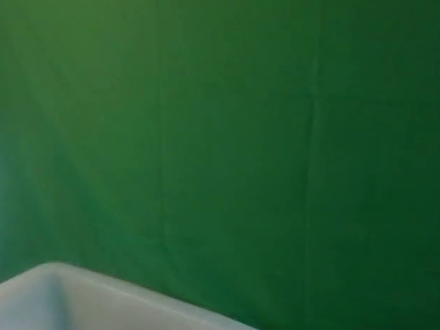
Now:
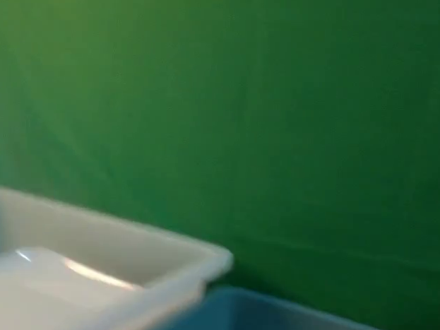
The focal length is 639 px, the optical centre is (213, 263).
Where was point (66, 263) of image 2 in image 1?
out of view
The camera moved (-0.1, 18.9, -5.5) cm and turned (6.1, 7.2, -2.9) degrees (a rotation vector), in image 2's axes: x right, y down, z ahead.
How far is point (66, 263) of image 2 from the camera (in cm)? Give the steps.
Match in image 1: out of view, so can't triangulate
Estimated depth ≈ 77.8 cm
